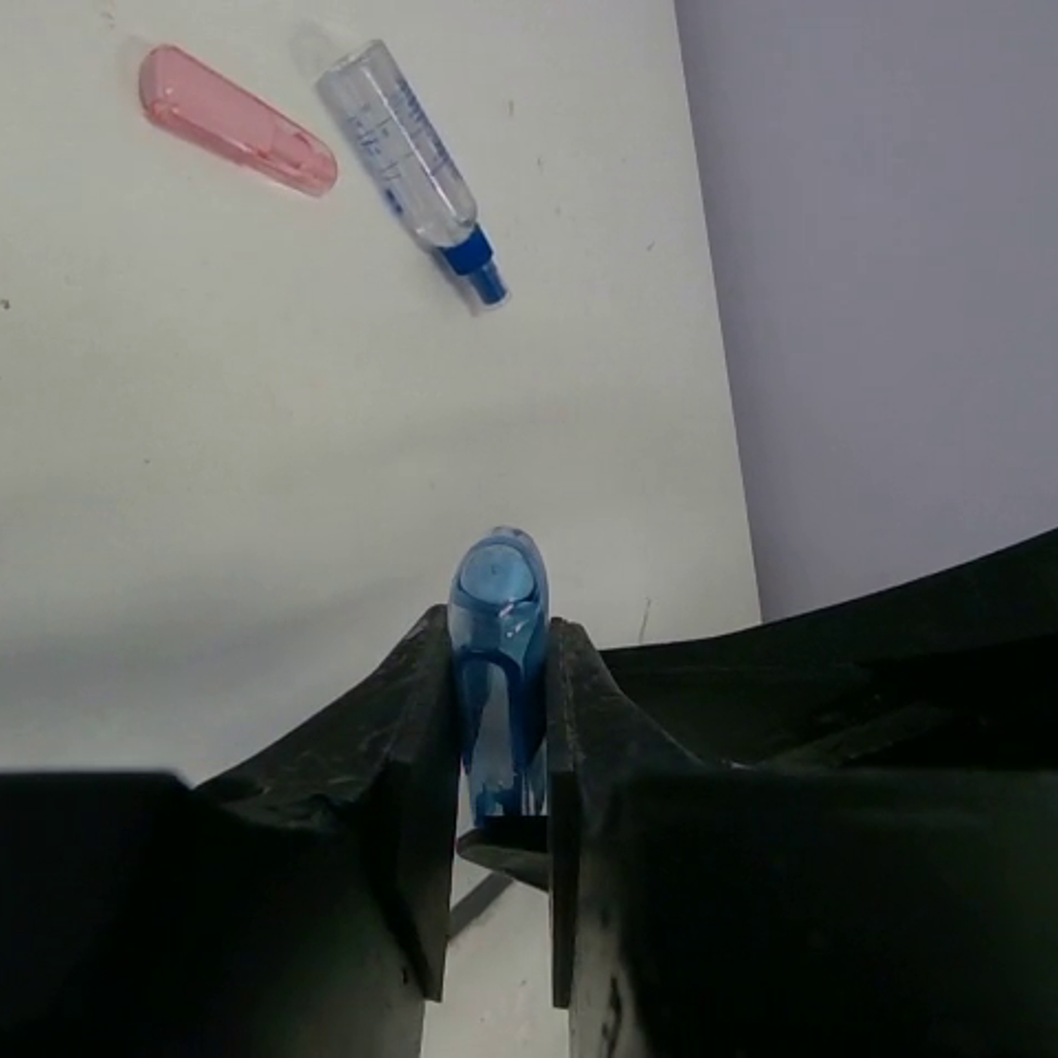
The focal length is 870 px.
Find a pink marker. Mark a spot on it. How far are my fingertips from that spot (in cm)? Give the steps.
Where the fingertips would meet: pixel (504, 633), depth ≈ 14.9 cm
Pink marker: pixel (190, 100), depth ≈ 30.5 cm
Ahead = object depth − fingertip depth = 30.5 − 14.9 = 15.6 cm
Right of the fingertips ≈ -11.8 cm
Down from the fingertips ≈ -17.2 cm
Total distance = √(ahead² + right² + down²) = √(15.6² + (-11.8)² + (-17.2)²) = 26.0 cm
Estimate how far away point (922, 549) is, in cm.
74.6
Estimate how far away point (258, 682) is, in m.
0.325
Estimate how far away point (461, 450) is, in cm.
43.8
